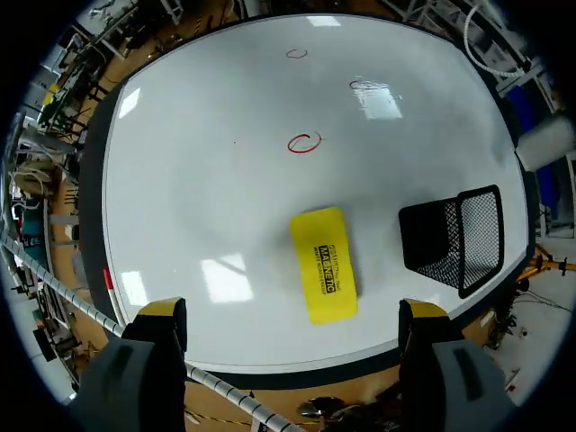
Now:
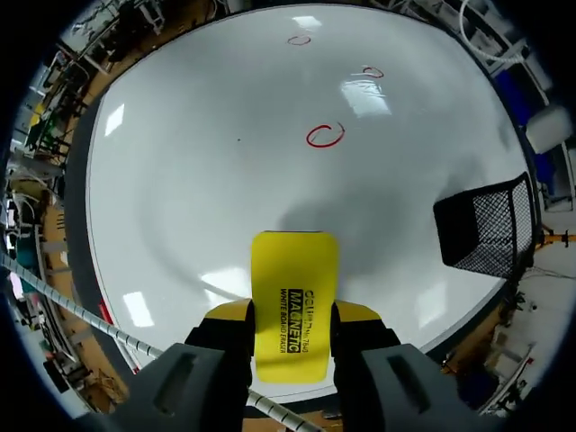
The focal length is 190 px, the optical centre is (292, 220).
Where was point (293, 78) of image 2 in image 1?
[286, 90]
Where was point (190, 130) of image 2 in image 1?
[196, 130]
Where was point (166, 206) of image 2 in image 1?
[172, 191]
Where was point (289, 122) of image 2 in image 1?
[276, 131]
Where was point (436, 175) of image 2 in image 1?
[408, 185]
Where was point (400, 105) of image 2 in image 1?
[382, 118]
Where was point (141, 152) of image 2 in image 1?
[155, 144]
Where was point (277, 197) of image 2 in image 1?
[259, 192]
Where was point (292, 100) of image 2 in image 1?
[281, 111]
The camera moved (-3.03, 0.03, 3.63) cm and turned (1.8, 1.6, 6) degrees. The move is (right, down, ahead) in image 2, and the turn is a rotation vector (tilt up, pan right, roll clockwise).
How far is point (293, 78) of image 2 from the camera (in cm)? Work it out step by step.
In image 1: (286, 90)
Lens distortion: too large to triangulate
Depth by eye ≈ 16.3 cm
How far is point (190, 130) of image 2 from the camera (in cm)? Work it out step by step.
In image 1: (196, 130)
Lens distortion: too large to triangulate
Depth by eye ≈ 16.2 cm
